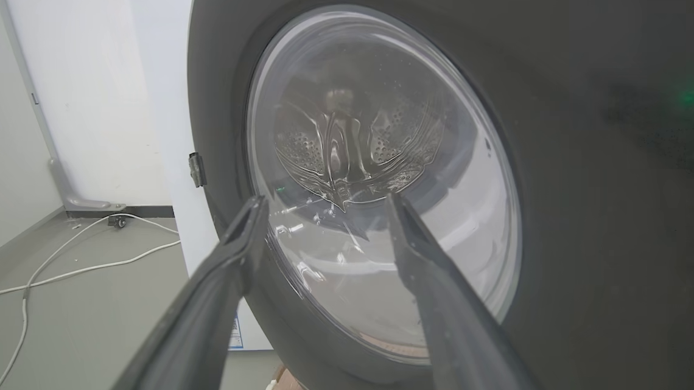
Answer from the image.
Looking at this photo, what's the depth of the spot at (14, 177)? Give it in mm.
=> Around 825 millimeters
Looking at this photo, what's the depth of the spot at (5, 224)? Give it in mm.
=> Around 797 millimeters
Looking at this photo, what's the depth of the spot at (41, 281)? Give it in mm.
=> Around 795 millimeters
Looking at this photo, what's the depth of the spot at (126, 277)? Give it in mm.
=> Around 832 millimeters
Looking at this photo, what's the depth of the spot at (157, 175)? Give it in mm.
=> Around 1027 millimeters
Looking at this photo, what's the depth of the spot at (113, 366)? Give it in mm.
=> Around 593 millimeters
